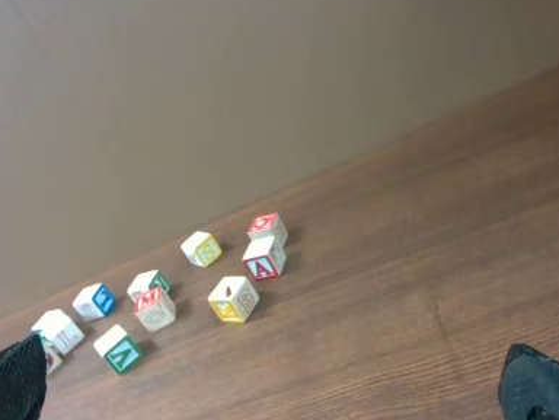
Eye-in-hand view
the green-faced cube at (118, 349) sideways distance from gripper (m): 0.148 left
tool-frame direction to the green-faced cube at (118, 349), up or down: down
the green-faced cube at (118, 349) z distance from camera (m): 0.443
